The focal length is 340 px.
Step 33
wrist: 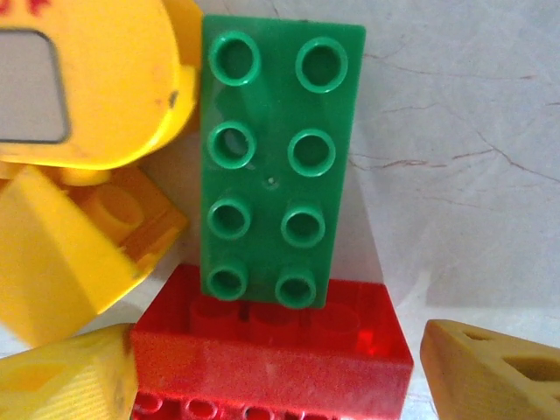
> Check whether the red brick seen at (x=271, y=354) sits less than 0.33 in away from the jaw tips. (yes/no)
No.
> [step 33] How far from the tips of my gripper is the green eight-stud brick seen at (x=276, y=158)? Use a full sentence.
From the end effector fingertips to the green eight-stud brick seen at (x=276, y=158) it is 2.0 in.
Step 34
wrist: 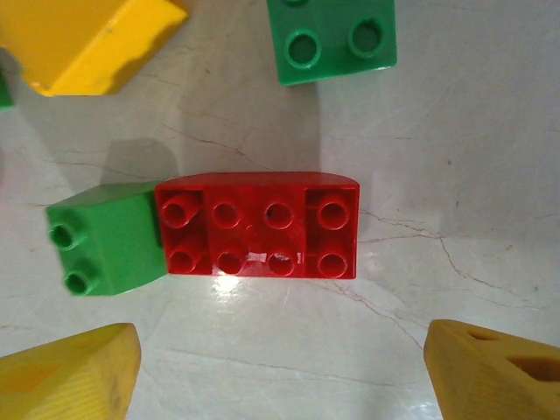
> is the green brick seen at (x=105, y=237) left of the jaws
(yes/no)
Yes.
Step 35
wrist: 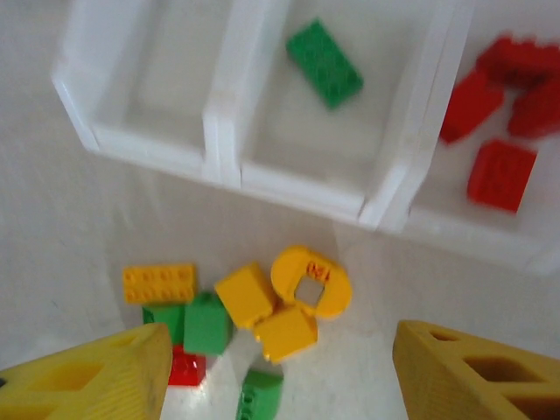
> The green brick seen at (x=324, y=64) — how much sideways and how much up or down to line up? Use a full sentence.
Pointing the fingers straight at the green brick seen at (x=324, y=64) calls for a shift of 1.4 in to the right and 2.3 in up.
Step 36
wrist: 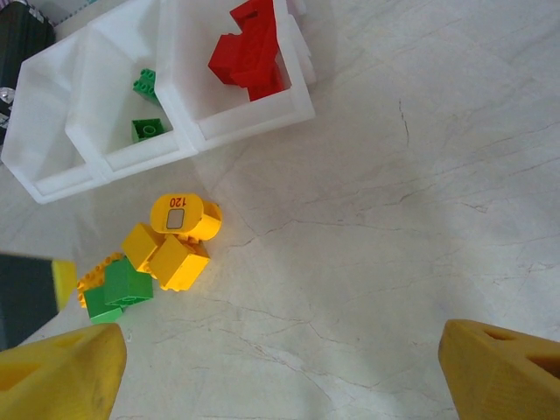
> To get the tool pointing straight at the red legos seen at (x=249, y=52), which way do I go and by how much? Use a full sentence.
The horizontal and vertical correction to target the red legos seen at (x=249, y=52) is 1.1 in to the left and 2.5 in up.
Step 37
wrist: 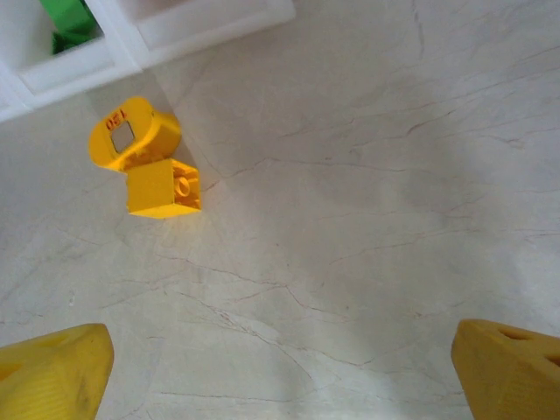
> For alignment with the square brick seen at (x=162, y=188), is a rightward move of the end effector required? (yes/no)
No.
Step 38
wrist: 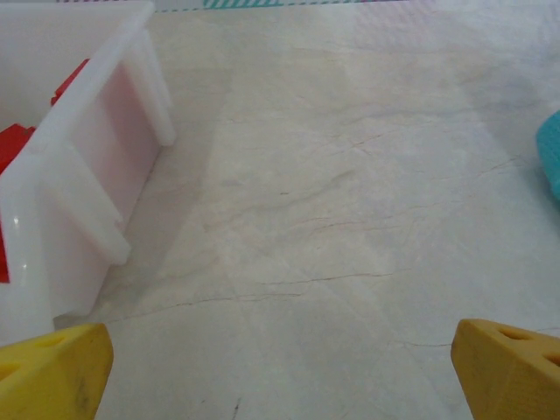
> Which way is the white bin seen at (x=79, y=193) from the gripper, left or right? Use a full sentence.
With respect to the fingers, the white bin seen at (x=79, y=193) is located on the left.
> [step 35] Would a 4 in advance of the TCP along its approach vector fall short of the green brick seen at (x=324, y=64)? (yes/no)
Yes.
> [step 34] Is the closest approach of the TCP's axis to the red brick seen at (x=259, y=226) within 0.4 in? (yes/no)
No.
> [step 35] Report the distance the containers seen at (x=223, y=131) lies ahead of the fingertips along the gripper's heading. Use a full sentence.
The forward distance from the fingertips along the gripper's axis to the containers seen at (x=223, y=131) is 6.1 in.
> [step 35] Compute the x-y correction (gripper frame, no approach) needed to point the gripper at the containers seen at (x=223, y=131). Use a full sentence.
The horizontal and vertical correction to target the containers seen at (x=223, y=131) is 1.4 in to the left and 0.8 in up.
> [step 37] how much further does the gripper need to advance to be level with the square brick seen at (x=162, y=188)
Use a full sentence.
Along the gripper's pointing direction, the square brick seen at (x=162, y=188) lies ahead of the fingertips by 5.5 in.
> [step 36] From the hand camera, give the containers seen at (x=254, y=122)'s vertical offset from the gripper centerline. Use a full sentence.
In the eye-in-hand camera, the up/down gap between the gripper's aim and the containers seen at (x=254, y=122) is 0.3 in up.
